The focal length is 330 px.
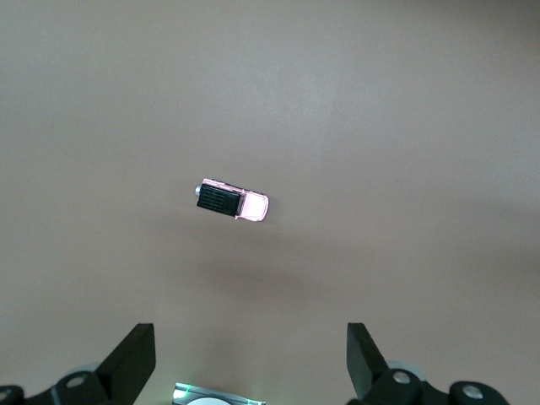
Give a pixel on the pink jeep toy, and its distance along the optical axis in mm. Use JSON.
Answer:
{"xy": [234, 201], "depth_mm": 573}

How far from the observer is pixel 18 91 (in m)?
0.596

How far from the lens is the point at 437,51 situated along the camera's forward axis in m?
0.561

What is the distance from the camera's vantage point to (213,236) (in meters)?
0.632

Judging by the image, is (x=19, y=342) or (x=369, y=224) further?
(x=19, y=342)

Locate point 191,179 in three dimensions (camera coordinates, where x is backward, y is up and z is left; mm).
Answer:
(-614, 51, 151)

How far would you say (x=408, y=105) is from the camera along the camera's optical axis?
57.8 centimetres

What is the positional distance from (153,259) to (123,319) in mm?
149

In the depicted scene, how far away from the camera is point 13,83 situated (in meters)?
0.594

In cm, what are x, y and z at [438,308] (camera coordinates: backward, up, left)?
(-64.1, -20.2, -32.7)

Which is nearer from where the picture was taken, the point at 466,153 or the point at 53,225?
the point at 466,153

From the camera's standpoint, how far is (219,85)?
583 millimetres

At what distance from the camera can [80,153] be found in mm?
612

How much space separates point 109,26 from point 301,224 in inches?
19.46

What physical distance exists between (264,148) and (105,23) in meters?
0.355

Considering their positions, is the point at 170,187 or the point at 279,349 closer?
the point at 170,187

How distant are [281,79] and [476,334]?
625 mm

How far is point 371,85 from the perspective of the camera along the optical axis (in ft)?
1.884
